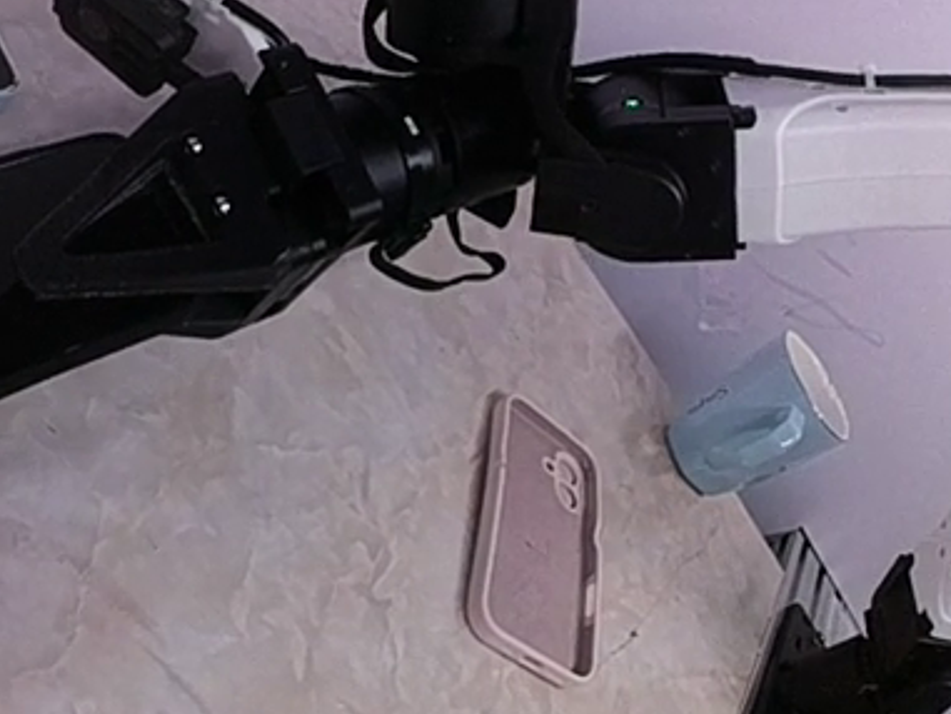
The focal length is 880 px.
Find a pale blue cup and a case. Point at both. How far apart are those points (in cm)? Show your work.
Pale blue cup: pixel (775, 415), depth: about 53.4 cm
Case: pixel (537, 560), depth: about 42.3 cm
Difference across the image: about 17.9 cm
Depth difference = 53.4 - 42.3 = 11.1 cm
Straight-line distance = sqrt(difference across the image^2 + depth difference^2) = sqrt(17.9^2 + 11.1^2) = 21.1 cm
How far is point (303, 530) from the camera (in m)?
0.33
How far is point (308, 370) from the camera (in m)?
0.38
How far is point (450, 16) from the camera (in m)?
0.29
